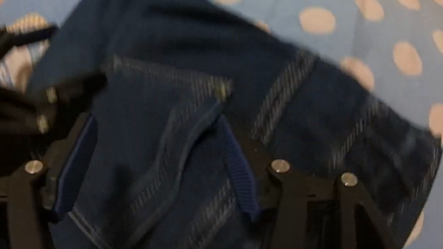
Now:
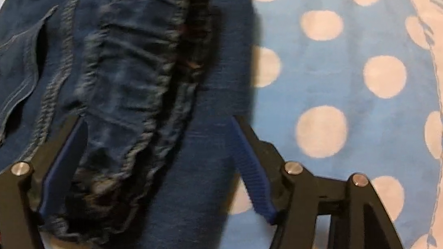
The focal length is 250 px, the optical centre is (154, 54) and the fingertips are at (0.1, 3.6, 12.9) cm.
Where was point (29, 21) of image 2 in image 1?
[147, 52]
